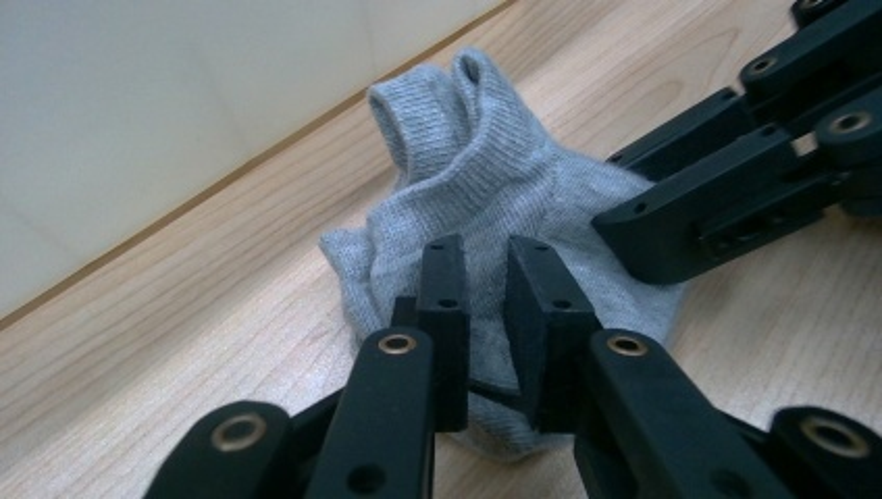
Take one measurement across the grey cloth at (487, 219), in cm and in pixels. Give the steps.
Physical size ≈ 6.9 cm
Edge pixels: (335, 269), (632, 173)
Apparent size = sqrt((632 - 335)^2 + (269 - 173)^2) = 312 px
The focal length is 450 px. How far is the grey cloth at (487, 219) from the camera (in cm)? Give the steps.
Distance from the camera = focal length * physical size / apparent size = 450 * 6.9 / 312 = 10.0 cm
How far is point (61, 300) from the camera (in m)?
0.130
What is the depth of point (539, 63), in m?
0.185
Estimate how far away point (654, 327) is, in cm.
9.9
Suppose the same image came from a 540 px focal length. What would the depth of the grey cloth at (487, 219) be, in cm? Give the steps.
Distance from the camera = focal length * physical size / apparent size = 540 * 6.9 / 312 = 11.9 cm
